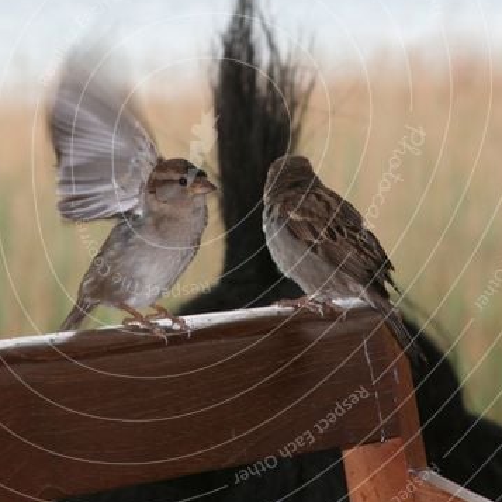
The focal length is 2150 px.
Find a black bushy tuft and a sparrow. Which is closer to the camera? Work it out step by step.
Black bushy tuft: pixel (256, 281), depth ≈ 159.3 cm
Sparrow: pixel (123, 194), depth ≈ 134.6 cm
Compare the depths: 134.6 < 159.3
Closer to the camera: sparrow
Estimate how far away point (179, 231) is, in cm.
132.7
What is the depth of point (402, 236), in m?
1.669
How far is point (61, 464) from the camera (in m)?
1.205
